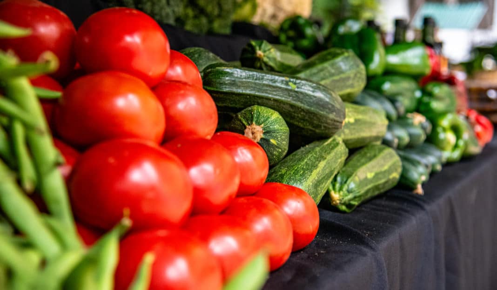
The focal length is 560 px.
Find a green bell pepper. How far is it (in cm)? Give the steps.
Position in the image: (360, 43)
Edges: (337, 23), (385, 65)
Size in pixels = √((385 - 337)² + (65 - 23)²) = 64 px
True size ≈ 10.6 cm
Depth = focal length × true size / size in pixels = 560 × 10.6 / 64 = 92.8 cm
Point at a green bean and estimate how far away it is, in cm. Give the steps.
Position in the image: (23, 158)
Edges: (14, 120), (30, 192)
Size in pixels = √((30 - 14)² + (192 - 120)²) = 74 px
True size ≈ 4.6 cm
Depth = focal length × true size / size in pixels = 560 × 4.6 / 74 = 34.8 cm
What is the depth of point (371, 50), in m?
0.92
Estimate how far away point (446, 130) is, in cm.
98.4
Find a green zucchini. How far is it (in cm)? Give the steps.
Position in the image: (277, 96)
Edges: (203, 75), (344, 118)
Size in pixels = √((344 - 203)² + (118 - 75)²) = 147 px
True size ≈ 16.6 cm
Depth = focal length × true size / size in pixels = 560 × 16.6 / 147 = 63.2 cm
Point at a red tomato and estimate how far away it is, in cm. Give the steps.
Position in the image: (130, 186)
Edges: (70, 180), (191, 191)
Size in pixels = √((191 - 70)² + (191 - 180)²) = 121 px
True size ≈ 8.0 cm
Depth = focal length × true size / size in pixels = 560 × 8.0 / 121 = 37.0 cm
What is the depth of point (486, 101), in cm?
156.6
